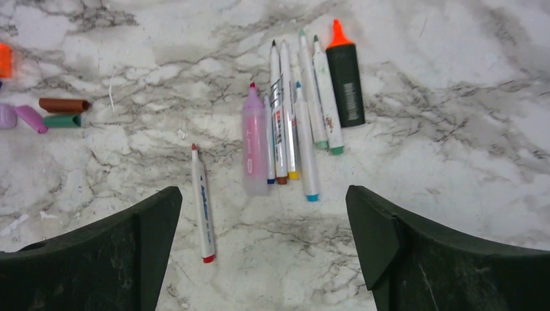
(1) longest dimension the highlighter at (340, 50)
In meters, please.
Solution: 0.098 meters.
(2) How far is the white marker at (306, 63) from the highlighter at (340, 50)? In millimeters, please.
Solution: 32 millimeters.
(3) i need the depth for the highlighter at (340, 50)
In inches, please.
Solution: 9.8 inches.
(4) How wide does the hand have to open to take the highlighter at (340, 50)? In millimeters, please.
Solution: 25 millimeters.
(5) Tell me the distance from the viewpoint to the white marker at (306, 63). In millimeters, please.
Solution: 256 millimeters.
